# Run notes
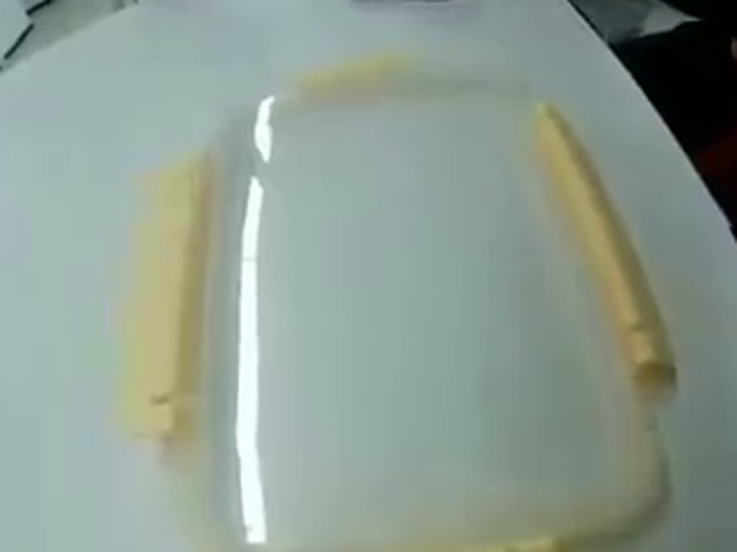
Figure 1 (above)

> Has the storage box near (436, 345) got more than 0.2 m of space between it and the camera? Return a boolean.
False
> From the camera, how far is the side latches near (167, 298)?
It's roughly 0.17 m from the lens.
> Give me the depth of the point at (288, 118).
The camera is 0.23 m from the point at (288, 118).
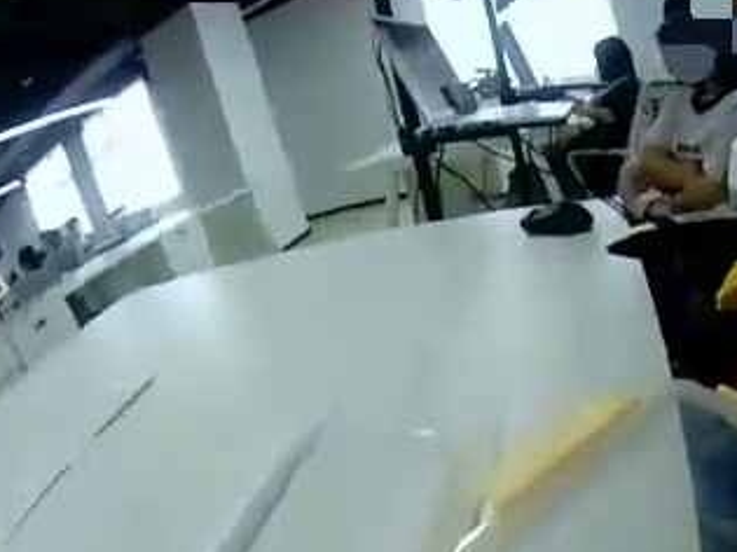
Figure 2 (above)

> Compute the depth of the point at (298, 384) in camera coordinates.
Its depth is about 0.44 m.
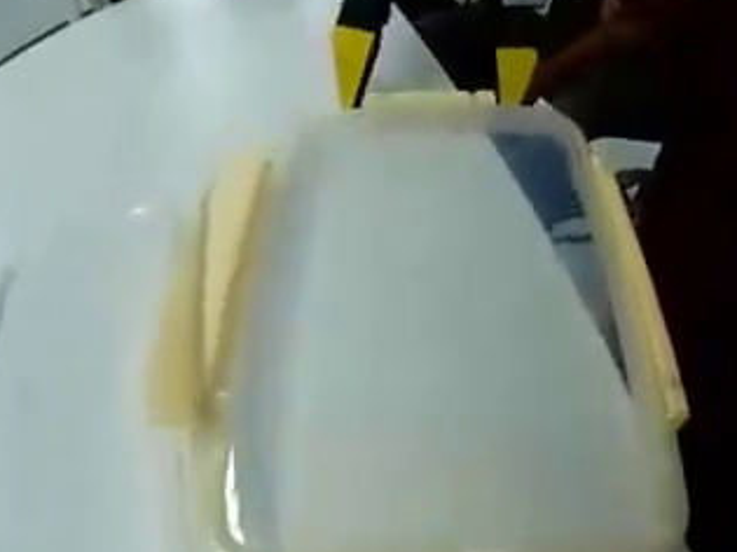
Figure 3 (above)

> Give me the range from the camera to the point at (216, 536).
Maybe 0.12 m.
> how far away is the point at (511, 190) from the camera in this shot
Depth: 0.19 m.
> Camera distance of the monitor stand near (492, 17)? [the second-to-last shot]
Roughly 1.48 m from the viewpoint.
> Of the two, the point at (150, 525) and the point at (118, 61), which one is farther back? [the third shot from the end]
That's the point at (118, 61).
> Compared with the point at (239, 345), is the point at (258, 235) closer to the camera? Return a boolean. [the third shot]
False
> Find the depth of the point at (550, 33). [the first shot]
About 0.25 m from the camera.
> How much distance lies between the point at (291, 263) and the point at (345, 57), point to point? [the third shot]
Around 0.10 m.
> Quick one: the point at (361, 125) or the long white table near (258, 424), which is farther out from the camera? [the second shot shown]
That would be the point at (361, 125).
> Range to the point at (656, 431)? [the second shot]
Around 0.24 m.
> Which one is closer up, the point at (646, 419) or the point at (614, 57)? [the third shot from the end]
Going with the point at (646, 419).
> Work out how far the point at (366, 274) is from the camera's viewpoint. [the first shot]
The depth is 0.17 m.
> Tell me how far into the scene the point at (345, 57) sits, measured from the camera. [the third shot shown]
The camera is 0.22 m from the point at (345, 57).
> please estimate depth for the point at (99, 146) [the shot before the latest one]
Looks like 5.50 m.
